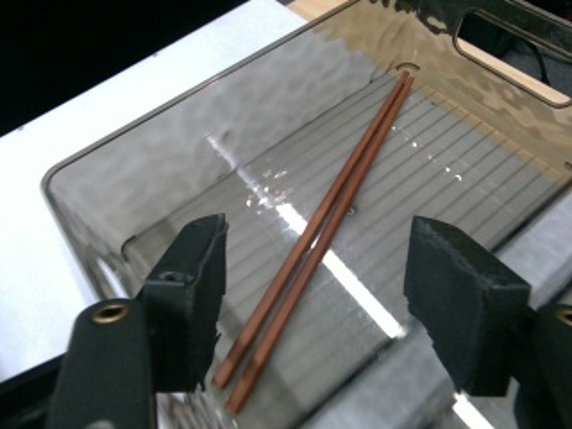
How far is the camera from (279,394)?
0.629 ft

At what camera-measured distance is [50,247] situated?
250mm

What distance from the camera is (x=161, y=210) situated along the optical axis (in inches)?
9.70

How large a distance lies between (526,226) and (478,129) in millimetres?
75

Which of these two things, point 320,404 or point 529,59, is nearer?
point 320,404

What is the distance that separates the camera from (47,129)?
0.306 meters

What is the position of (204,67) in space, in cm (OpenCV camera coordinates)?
(-6.9, -12.5, 32.7)

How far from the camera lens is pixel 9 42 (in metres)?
0.318

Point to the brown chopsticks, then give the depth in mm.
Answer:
(320, 226), 236 mm

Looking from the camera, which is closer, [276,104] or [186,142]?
[186,142]

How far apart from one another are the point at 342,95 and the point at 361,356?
0.183m

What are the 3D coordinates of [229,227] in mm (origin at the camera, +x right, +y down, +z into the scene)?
(-35, 8, 243)

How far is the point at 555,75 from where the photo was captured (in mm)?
1220

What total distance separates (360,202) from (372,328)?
77 millimetres

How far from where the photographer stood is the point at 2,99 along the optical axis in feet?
1.086

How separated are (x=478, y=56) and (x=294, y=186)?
0.149 metres

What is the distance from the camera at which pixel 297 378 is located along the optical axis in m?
0.195
